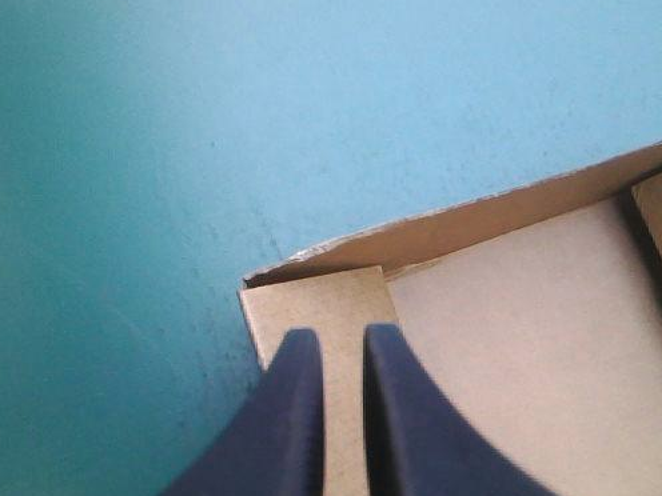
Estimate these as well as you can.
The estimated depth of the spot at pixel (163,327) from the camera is 38.3 cm.
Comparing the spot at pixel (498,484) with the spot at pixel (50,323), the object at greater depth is the spot at pixel (50,323).
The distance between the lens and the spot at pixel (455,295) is 38.7 cm.
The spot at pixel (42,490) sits 36.2 cm from the camera.
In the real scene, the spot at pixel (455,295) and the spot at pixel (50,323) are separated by 23.1 cm, point to point.
